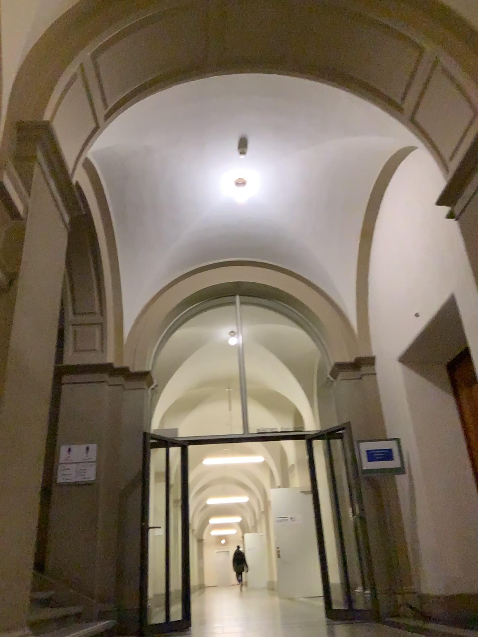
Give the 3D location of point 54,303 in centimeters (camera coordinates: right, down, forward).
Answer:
(-117, -5, 338)

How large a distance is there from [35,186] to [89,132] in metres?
1.15

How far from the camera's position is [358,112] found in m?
4.93

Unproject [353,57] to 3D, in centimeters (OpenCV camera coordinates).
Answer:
(93, -206, 428)

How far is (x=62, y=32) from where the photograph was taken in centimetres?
355

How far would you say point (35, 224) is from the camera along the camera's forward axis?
10.0ft

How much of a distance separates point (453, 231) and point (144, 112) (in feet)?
9.73

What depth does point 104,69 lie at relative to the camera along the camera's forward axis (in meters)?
3.94

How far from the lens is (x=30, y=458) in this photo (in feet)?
9.02

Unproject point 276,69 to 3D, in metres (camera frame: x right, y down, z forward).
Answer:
(0.33, -2.07, 4.53)

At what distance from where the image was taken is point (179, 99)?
4883 mm

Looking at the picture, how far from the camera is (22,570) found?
2.57 metres

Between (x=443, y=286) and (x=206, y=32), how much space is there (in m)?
3.00

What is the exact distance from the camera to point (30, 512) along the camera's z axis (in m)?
2.66

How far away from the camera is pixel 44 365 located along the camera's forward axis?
3076mm

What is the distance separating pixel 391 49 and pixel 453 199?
124cm
